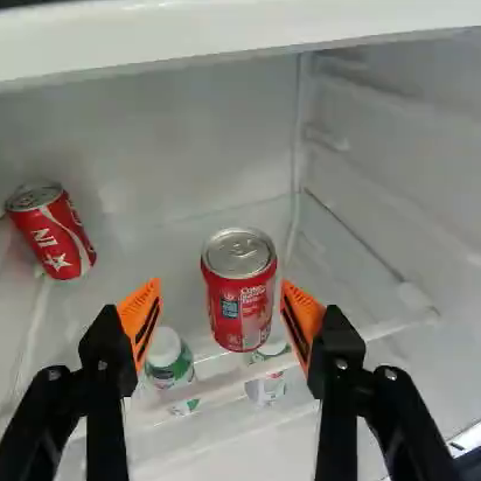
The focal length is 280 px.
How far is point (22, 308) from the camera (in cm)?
27.6
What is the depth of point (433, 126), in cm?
22.4
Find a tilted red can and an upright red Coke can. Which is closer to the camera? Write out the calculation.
Tilted red can: at (53, 231), depth ≈ 28.8 cm
Upright red Coke can: at (241, 301), depth ≈ 20.0 cm
Depths: 20.0 < 28.8
Closer: upright red Coke can
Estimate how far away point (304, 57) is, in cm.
35.1
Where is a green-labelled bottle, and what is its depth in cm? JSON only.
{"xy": [167, 360], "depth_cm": 29.5}
